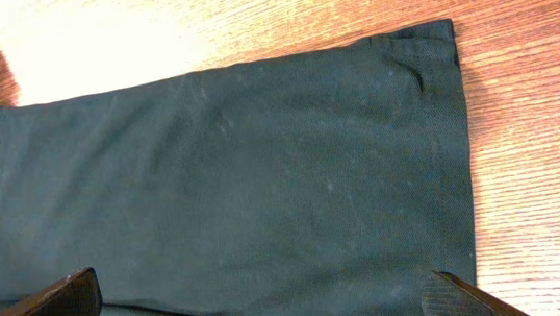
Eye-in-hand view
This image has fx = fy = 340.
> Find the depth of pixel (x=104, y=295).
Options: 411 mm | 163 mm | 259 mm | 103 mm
259 mm
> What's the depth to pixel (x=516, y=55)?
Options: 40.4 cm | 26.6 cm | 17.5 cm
17.5 cm
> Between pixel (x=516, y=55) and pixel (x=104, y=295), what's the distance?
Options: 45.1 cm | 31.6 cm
31.6 cm
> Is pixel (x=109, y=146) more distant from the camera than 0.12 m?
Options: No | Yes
Yes
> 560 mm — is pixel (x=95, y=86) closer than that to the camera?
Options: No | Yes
Yes
